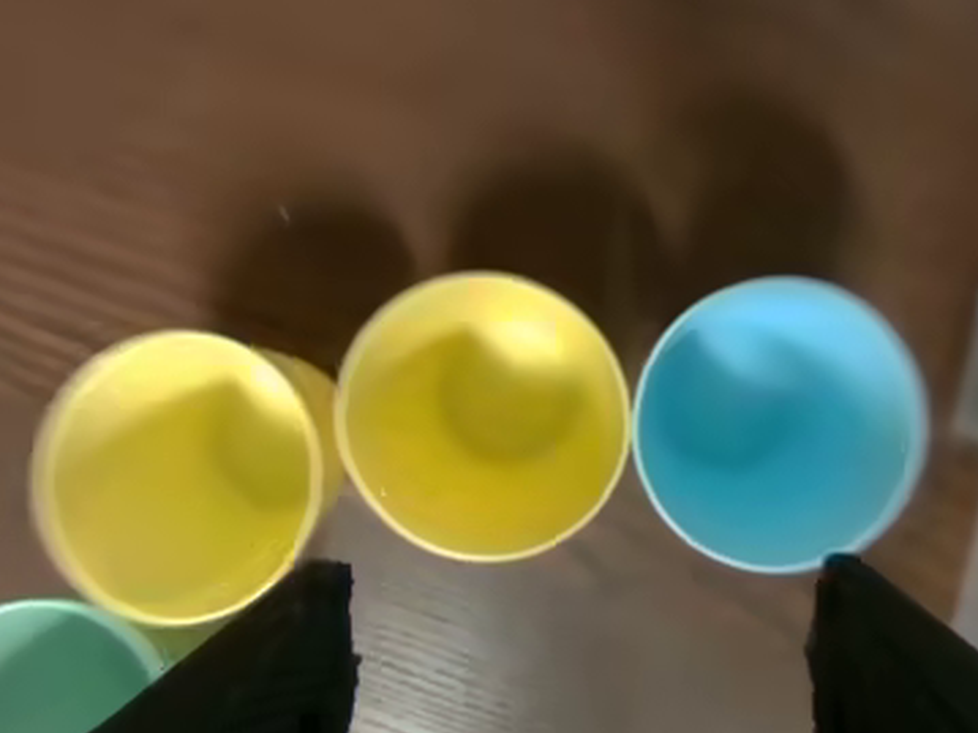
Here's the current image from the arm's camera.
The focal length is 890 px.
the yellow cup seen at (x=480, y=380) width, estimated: 3.1 in.
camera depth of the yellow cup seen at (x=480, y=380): 12.6 in.
